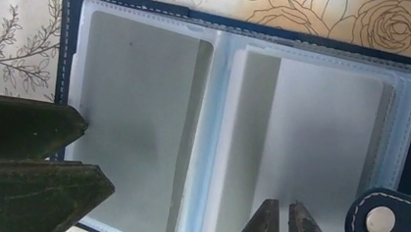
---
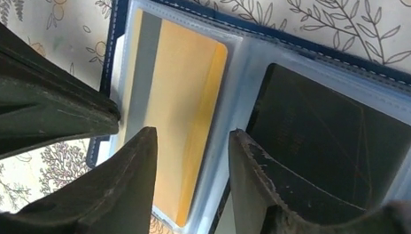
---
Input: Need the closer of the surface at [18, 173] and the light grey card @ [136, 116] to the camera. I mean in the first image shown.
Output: It looks like the surface at [18, 173] is nearer.
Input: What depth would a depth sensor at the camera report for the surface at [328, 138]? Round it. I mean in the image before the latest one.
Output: I'd say 14 centimeters.
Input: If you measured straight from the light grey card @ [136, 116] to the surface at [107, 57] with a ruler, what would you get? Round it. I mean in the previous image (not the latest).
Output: About 3 centimeters apart.
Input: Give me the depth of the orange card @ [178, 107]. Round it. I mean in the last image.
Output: Roughly 16 centimeters.
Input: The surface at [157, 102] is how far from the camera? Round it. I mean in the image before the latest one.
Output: Estimated at 17 centimeters.
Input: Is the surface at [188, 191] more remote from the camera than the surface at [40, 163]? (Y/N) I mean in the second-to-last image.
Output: Y.
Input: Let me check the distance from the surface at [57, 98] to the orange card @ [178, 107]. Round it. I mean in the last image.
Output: About 5 centimeters apart.
